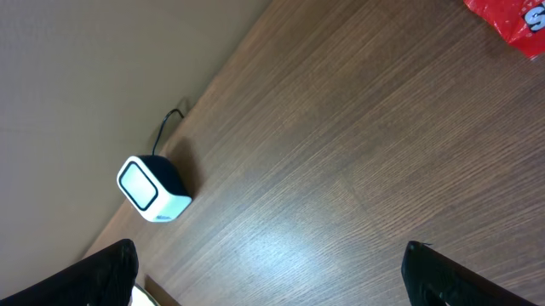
distance left right from fingers to the red pouch near <515, 16>?
It comes to 0.229 m right.
If the end effector travels 0.3 m straight along where it's pointed, does it stop short of the red pouch near <515, 16>? (Y/N)
N
